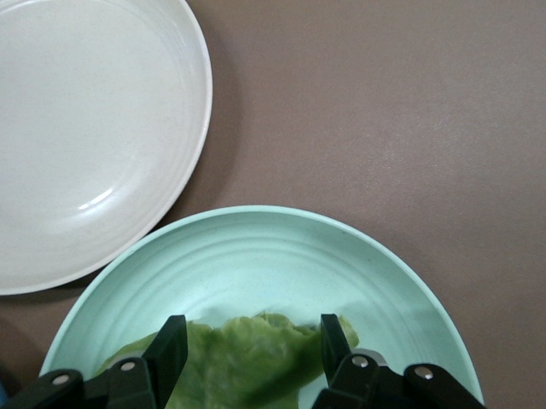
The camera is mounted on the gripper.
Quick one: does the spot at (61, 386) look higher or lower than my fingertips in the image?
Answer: The spot at (61, 386) is lower in the image.
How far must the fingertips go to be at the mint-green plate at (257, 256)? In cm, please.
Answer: Distance from the claw tips to the mint-green plate at (257, 256) is estimated at 3.5 cm.
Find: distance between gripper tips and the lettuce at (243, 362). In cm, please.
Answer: Straight-line range from the fingertips to the lettuce at (243, 362): 2.1 cm.
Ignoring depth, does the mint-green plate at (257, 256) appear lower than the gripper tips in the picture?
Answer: No.
